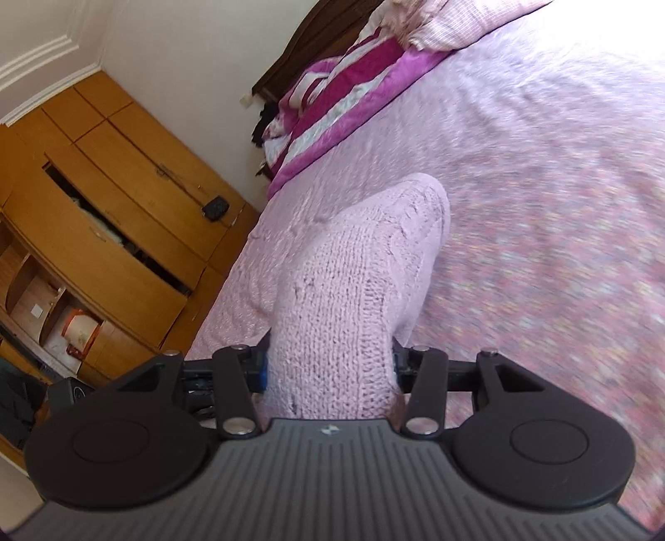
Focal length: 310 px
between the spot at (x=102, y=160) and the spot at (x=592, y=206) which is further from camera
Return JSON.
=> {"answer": "spot at (x=102, y=160)"}
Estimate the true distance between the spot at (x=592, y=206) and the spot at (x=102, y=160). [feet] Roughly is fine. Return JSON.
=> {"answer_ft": 9}
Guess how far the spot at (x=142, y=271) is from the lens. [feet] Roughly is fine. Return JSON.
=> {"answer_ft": 6}
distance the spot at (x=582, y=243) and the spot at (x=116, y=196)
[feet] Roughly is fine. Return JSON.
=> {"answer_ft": 8}
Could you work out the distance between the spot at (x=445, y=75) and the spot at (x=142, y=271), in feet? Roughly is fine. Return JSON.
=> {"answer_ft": 6}
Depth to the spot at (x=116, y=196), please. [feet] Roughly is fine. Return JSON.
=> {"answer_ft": 6}
